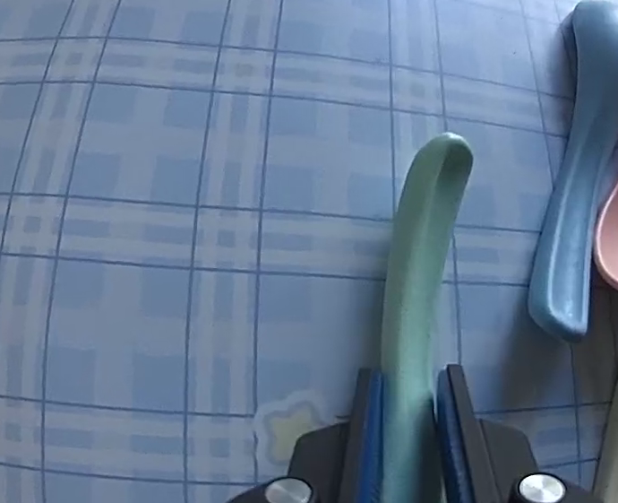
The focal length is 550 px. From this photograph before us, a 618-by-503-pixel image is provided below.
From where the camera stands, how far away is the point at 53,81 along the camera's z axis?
0.144m

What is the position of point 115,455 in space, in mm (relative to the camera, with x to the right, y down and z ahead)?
(-47, 47, 118)

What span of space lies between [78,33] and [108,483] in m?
0.126

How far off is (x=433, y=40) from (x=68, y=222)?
0.124m

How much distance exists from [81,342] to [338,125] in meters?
0.089

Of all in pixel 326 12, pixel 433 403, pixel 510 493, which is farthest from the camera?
pixel 326 12

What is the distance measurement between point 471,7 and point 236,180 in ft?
0.346

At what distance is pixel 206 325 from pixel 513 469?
79 millimetres

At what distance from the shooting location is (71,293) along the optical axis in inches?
5.04

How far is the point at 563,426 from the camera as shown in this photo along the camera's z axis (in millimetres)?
135

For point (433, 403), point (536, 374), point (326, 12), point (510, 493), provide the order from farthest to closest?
1. point (326, 12)
2. point (536, 374)
3. point (433, 403)
4. point (510, 493)

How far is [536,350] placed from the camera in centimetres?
14.0

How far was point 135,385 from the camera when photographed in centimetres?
12.4

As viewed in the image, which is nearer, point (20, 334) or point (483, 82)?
point (20, 334)

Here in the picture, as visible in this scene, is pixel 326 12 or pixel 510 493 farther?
pixel 326 12

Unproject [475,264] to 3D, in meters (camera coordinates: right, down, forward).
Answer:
(0.045, 0.003, 0.145)

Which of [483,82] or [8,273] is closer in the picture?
[8,273]

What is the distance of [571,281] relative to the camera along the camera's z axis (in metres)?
0.135

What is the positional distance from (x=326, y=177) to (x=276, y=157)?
0.015 metres

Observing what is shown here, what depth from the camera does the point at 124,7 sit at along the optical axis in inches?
6.09

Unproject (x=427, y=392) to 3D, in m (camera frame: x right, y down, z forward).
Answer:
(0.025, 0.031, 0.115)

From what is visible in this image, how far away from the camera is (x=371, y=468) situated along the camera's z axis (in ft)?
0.270

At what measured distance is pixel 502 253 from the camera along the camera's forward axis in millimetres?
148
